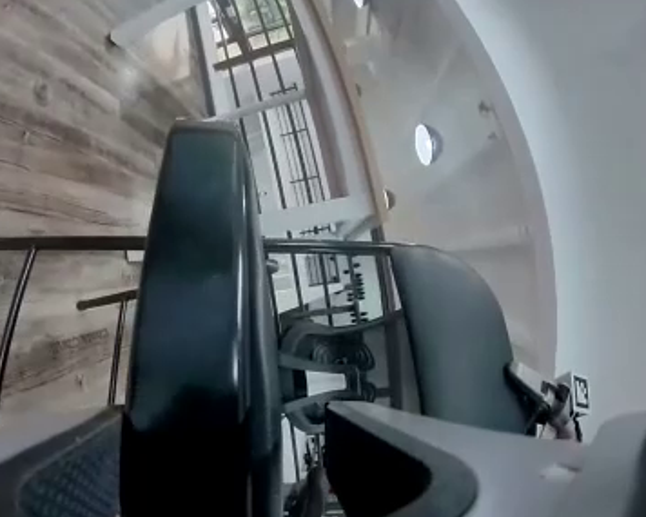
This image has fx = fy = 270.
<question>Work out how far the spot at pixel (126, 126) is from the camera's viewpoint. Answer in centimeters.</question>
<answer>Roughly 77.5 cm.</answer>
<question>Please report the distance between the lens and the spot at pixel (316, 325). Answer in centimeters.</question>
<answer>The spot at pixel (316, 325) sits about 118.2 cm away.</answer>
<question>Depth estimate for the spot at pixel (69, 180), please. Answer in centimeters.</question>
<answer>Somewhere near 49.8 cm.</answer>
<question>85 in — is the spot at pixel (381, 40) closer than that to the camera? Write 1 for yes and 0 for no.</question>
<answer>0</answer>
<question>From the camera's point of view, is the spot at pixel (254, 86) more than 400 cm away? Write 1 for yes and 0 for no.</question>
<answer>0</answer>
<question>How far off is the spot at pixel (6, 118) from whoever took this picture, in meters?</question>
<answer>Estimated at 0.304 m.</answer>
